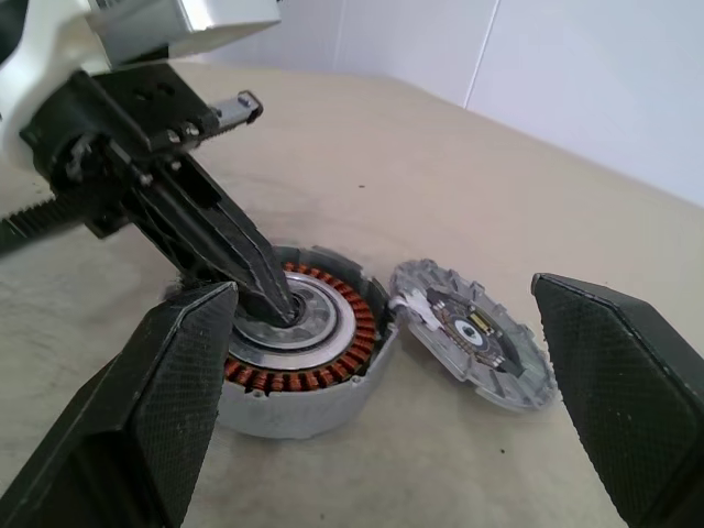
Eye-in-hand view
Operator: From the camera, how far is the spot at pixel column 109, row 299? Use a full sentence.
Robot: Seen from the camera, the spot at pixel column 109, row 299 lies at a depth of 20.1 cm.
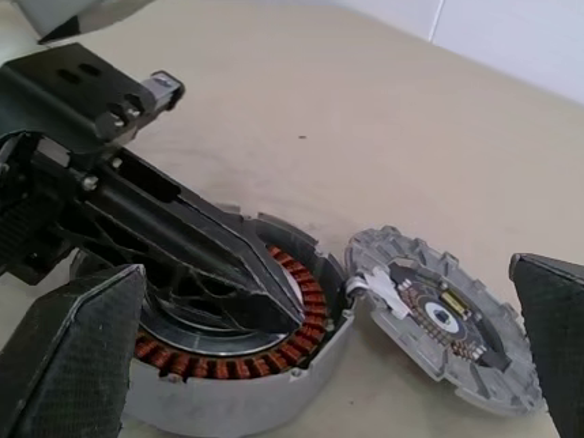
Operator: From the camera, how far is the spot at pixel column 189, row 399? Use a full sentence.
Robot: Seen from the camera, the spot at pixel column 189, row 399 lies at a depth of 14.8 cm.
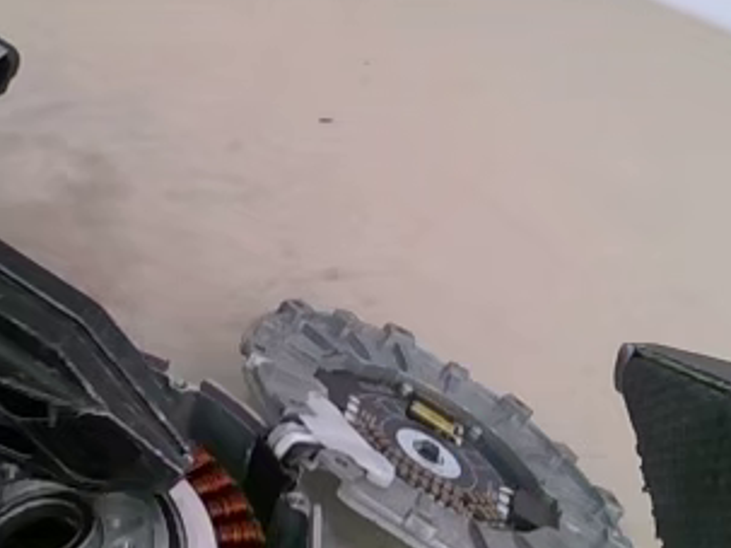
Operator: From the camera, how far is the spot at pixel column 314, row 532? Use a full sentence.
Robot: Seen from the camera, the spot at pixel column 314, row 532 lies at a depth of 16.1 cm.
